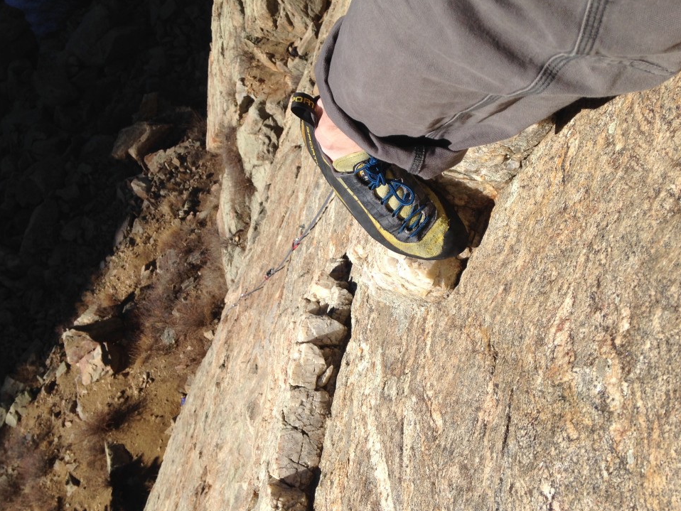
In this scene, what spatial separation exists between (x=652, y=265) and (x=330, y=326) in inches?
85.8

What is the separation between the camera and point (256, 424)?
12.1ft

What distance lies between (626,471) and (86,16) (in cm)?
1533

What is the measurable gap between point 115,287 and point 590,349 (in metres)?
10.1

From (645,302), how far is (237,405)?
3.66 meters

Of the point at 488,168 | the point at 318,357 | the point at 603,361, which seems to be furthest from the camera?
the point at 318,357

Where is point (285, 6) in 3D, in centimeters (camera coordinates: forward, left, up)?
(652, 73, 331)

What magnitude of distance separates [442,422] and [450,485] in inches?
9.7

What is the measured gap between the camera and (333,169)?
7.33ft

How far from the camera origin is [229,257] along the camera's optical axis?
7.74 m

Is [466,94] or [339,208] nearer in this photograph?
[466,94]

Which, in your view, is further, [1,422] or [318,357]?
[1,422]

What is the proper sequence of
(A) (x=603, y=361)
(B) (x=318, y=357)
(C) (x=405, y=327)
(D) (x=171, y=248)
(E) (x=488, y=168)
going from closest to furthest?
1. (A) (x=603, y=361)
2. (E) (x=488, y=168)
3. (C) (x=405, y=327)
4. (B) (x=318, y=357)
5. (D) (x=171, y=248)

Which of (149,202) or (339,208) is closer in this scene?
(339,208)

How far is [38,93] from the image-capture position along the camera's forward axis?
12433 mm

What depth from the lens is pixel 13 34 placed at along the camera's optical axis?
14.0 metres

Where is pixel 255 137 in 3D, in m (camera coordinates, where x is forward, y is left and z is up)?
(7.01, 1.21, 1.69)

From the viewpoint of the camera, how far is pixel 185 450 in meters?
5.21

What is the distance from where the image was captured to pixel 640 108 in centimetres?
146

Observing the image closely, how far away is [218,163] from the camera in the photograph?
969 cm

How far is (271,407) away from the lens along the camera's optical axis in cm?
349

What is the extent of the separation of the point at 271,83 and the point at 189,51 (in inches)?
225

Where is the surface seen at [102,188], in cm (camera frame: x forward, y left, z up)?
(1088, 528, 148)
